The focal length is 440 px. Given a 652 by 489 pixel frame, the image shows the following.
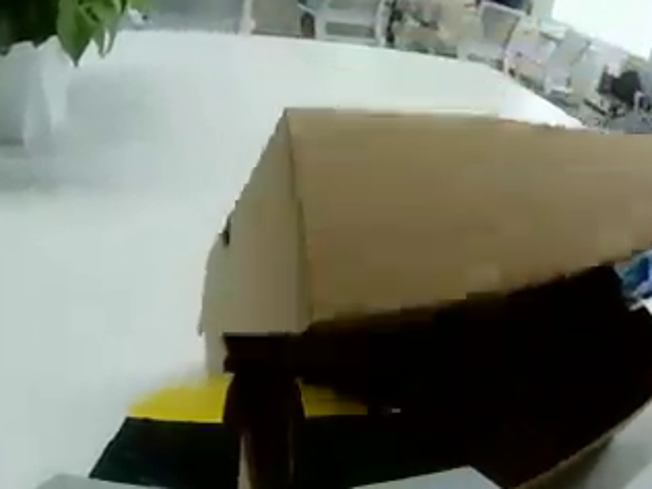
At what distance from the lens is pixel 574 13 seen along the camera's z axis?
13.918ft

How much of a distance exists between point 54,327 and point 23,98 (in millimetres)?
298

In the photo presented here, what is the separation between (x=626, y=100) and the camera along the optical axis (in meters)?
3.62

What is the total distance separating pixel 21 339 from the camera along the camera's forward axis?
241mm

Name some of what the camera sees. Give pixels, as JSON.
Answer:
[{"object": "shoe box", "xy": [483, 366]}]

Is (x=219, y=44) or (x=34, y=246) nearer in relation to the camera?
(x=34, y=246)

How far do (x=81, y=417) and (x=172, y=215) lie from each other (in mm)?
213

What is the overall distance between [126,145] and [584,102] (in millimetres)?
4762

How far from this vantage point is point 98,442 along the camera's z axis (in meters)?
0.21

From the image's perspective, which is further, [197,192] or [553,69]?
[553,69]

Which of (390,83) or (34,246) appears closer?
(34,246)

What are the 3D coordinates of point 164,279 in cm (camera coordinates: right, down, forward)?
(-12.4, 2.9, 32.1)

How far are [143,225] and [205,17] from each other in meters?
1.68

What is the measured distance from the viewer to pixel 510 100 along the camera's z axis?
95.9cm

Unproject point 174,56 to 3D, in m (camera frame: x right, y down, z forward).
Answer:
(-0.285, -0.358, 0.745)

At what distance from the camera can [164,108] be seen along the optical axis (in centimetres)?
55.7

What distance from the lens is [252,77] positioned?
0.71 metres

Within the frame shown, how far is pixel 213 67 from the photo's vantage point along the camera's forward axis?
73.3cm
